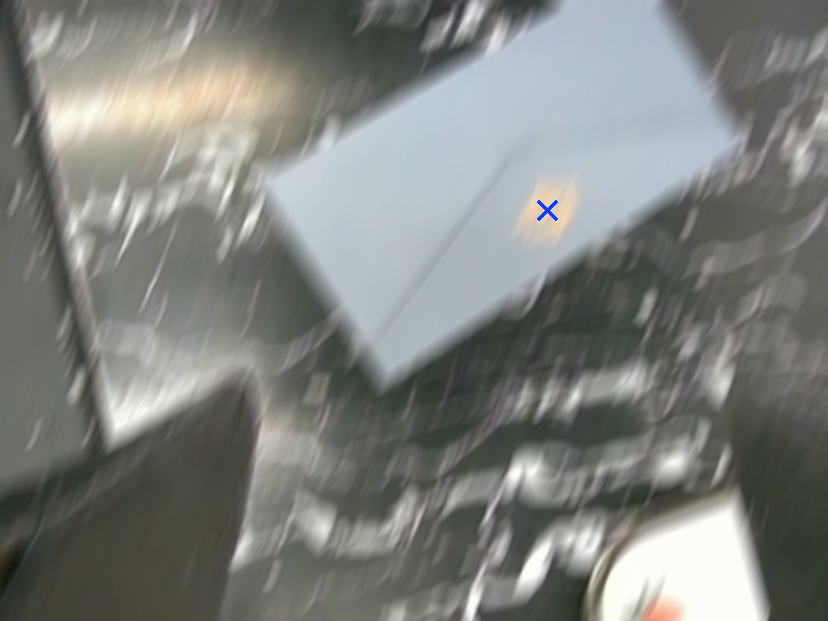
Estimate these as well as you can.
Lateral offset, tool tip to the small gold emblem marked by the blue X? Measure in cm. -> right: 2.6 centimetres
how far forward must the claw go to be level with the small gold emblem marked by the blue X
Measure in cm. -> ~20.1 centimetres
